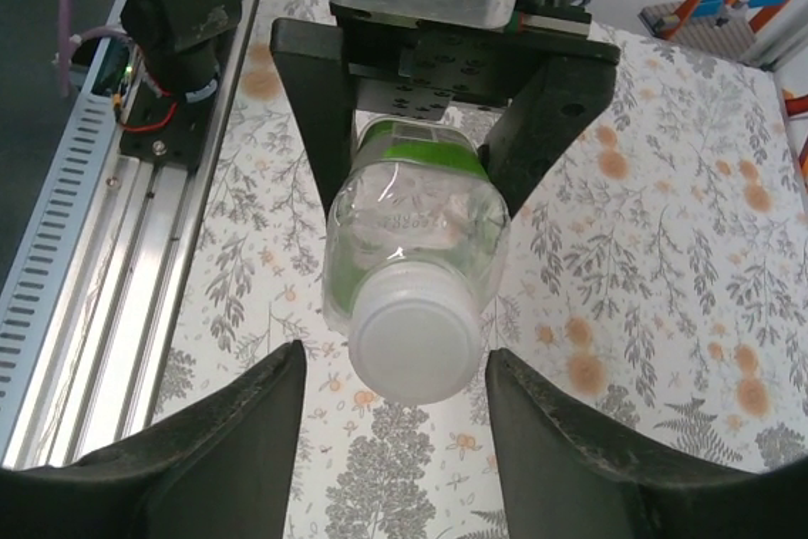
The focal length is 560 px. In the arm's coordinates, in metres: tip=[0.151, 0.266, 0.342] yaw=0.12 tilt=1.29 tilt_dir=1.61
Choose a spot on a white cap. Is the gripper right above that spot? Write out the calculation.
White cap: pixel (416, 334)
Spot straight below the gripper: (394, 359)
Offset right in the picture ≈ 0.000 m
Offset up in the picture ≈ 0.001 m
Picture right, in the arm's axes = (cos(yaw), sin(yaw)) = (cos(0.12), sin(0.12)) = (0.993, 0.120)
Picture up, in the arm's axes = (-sin(yaw), cos(yaw)) = (-0.120, 0.993)
Move = offset right × picture right + offset up × picture up = 0.000 × (0.993, 0.120) + 0.001 × (-0.120, 0.993) = (0.000, 0.001) m
New position = tip + move = (0.151, 0.266) + (0.000, 0.001) = (0.151, 0.267) m
Length of the move = √(0.000² + 0.001²) = 0.001 m
Lined up (within 0.02 m)? 0.001 < 0.02, so yes
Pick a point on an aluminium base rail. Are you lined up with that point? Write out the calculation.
Aluminium base rail: pixel (158, 233)
Spot straight below the gripper: (394, 359)
Offset right in the picture ≈ -0.128 m
Offset up in the picture ≈ 0.196 m
Picture right, in the arm's axes = (cos(yaw), sin(yaw)) = (cos(0.12), sin(0.12)) = (0.993, 0.120)
Picture up, in the arm's axes = (-sin(yaw), cos(yaw)) = (-0.120, 0.993)
Move = offset right × picture right + offset up × picture up = -0.128 × (0.993, 0.120) + 0.196 × (-0.120, 0.993) = (-0.151, 0.179) m
New position = tip + move = (0.151, 0.266) + (-0.151, 0.179) = (0.000, 0.445) m
Length of the move = √((-0.151)² + 0.179²) = 0.234 m
Lined up (within 0.02 m)? 0.234 ≥ 0.02, so no
